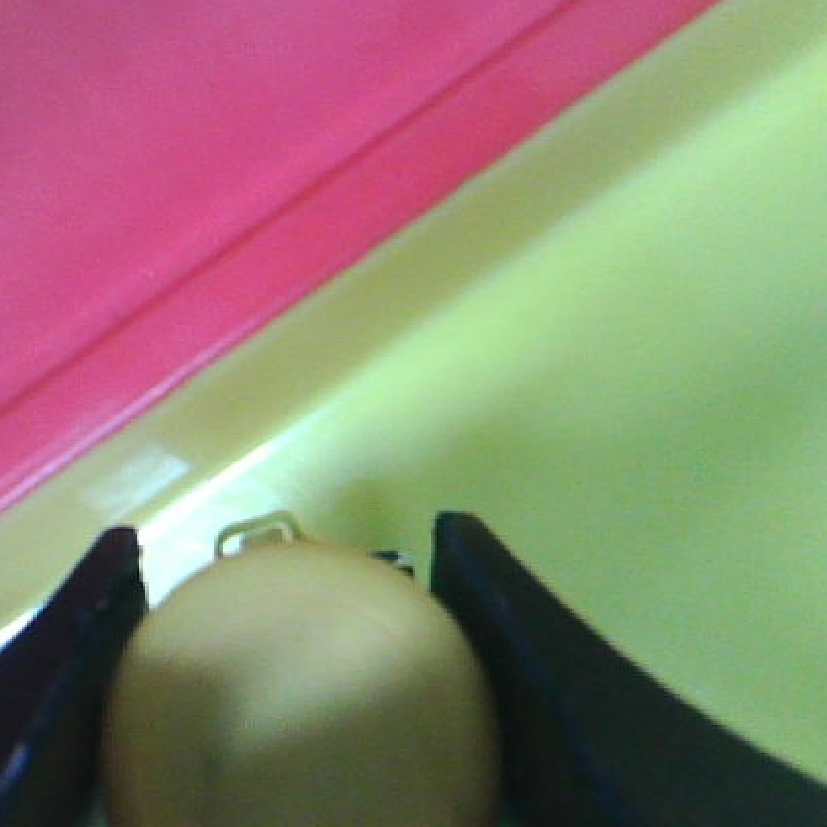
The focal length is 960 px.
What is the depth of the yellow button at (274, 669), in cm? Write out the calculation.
Actual size ≈ 3.5 cm
Edge pixels: (118, 669), (481, 669)
Size in pixels = 481 − 118 = 363 px
Depth = focal length × actual size ÷ size in pixels = 960 × 3.5 ÷ 363 = 9.3 cm
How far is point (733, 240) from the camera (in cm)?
17.6
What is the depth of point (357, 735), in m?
0.089
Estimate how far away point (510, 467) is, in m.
0.174
